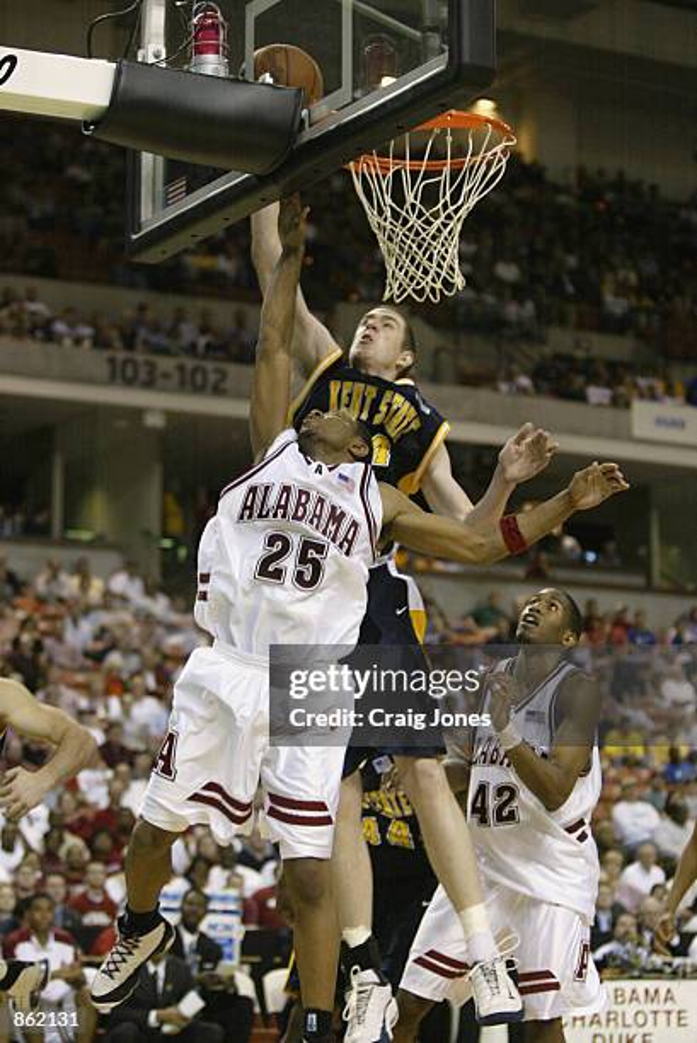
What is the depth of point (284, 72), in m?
6.14
